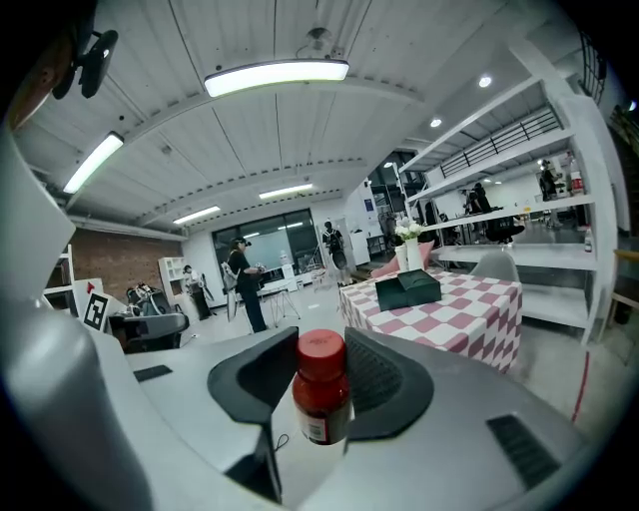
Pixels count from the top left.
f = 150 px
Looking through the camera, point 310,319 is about 242.1 cm away.
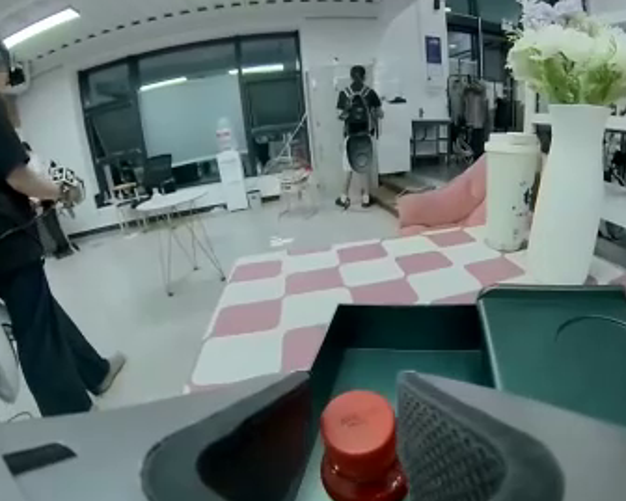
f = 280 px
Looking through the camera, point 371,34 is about 355.7 cm away.
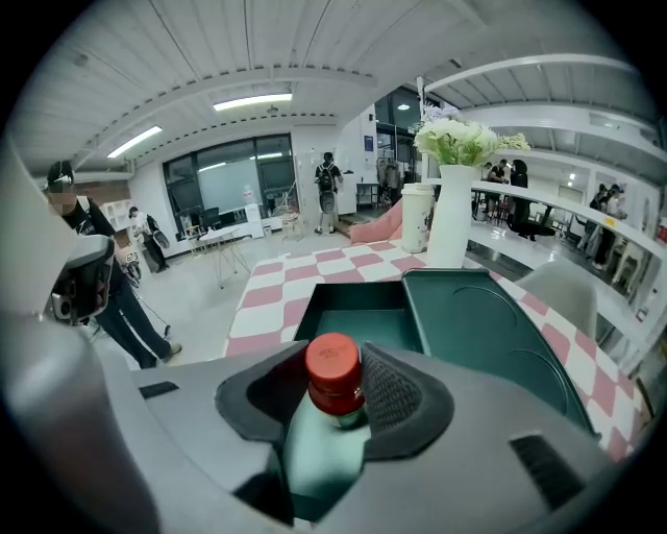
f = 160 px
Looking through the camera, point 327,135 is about 343.4 cm away.
